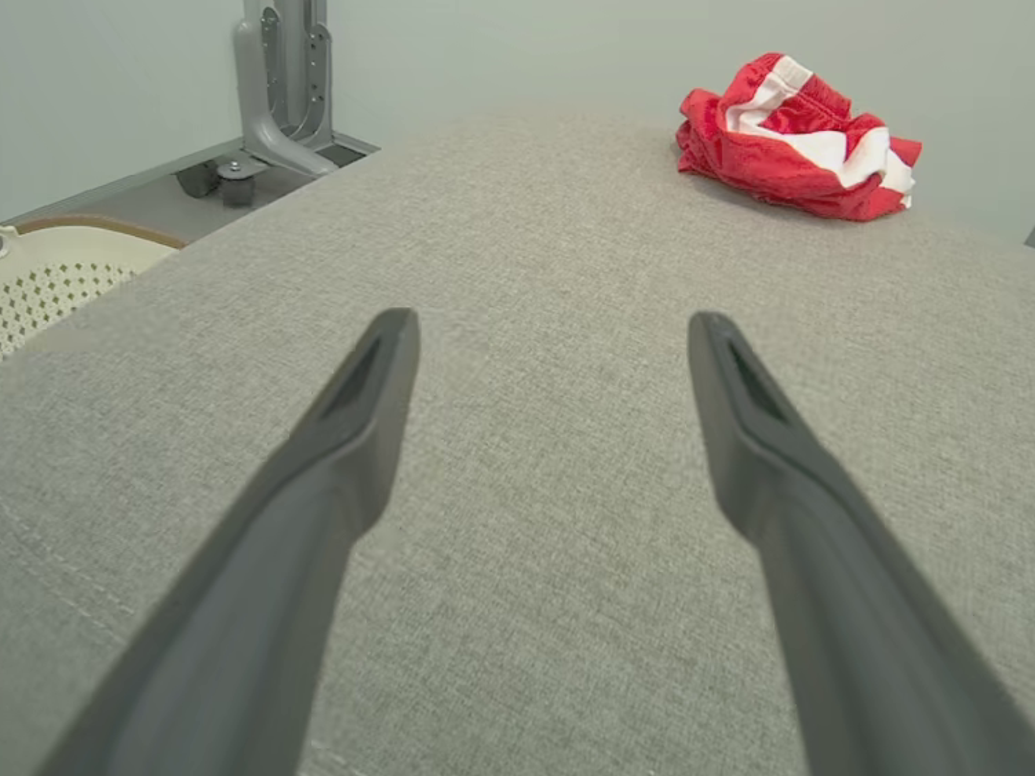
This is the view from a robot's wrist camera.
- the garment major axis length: 163 mm
